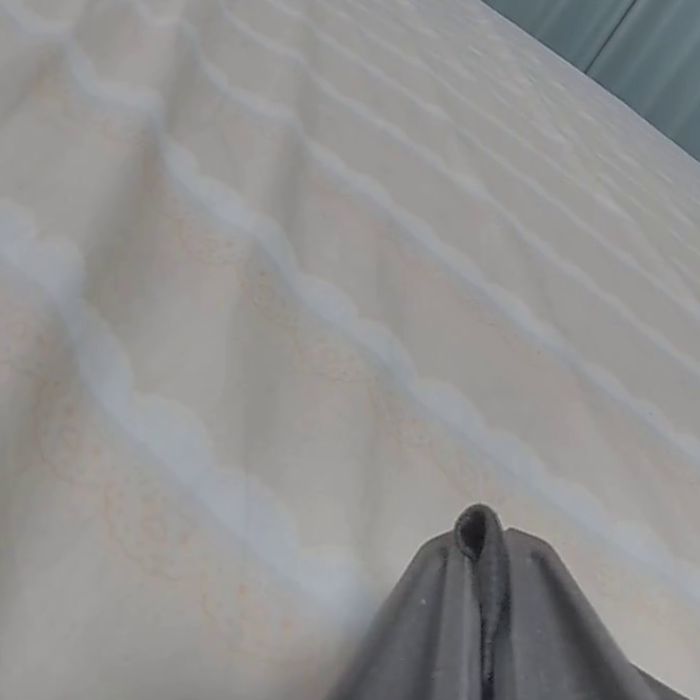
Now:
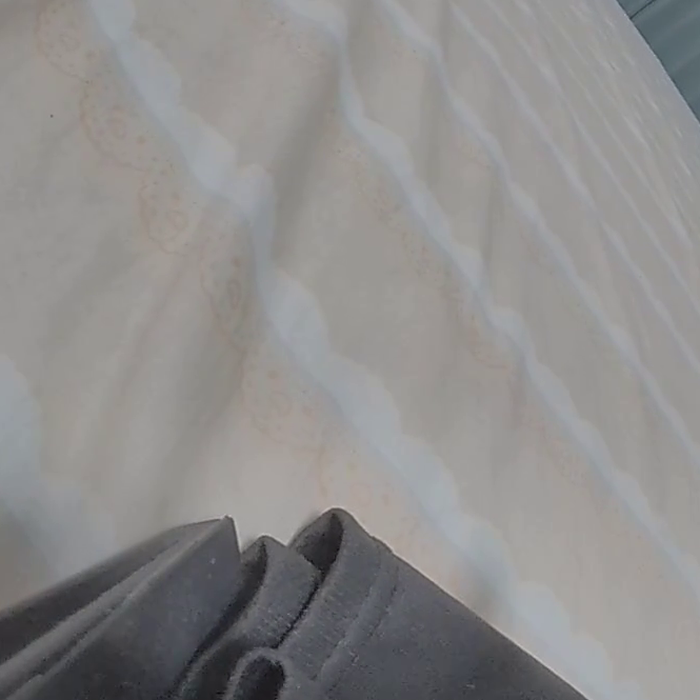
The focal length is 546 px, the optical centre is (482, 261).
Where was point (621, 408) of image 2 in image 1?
[652, 659]
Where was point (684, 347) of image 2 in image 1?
out of view
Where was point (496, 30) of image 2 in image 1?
[388, 152]
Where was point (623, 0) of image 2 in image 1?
[574, 56]
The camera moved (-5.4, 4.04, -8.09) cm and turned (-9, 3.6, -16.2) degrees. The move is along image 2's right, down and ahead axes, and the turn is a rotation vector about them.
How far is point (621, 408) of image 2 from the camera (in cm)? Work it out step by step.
Same point in image 1: (652, 659)
Lens distortion: too large to triangulate
Estimated depth ~ 24.4 cm
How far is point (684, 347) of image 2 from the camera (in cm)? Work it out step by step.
Same point in image 1: out of view, so can't triangulate
Estimated depth ~ 34.6 cm
